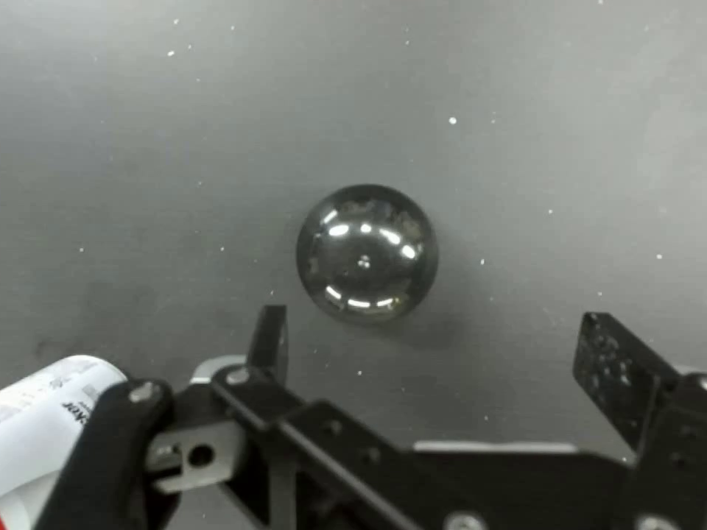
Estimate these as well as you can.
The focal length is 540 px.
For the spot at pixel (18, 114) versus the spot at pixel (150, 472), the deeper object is the spot at pixel (18, 114).
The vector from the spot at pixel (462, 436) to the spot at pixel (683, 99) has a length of 0.165 meters.
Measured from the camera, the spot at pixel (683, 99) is 0.217 meters away.
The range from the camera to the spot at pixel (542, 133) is 0.222 meters.
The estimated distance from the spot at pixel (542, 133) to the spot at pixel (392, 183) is 0.063 meters.
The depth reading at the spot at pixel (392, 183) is 0.229 meters.
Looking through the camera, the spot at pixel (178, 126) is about 0.231 meters away.
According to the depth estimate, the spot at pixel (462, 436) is 0.243 meters from the camera.
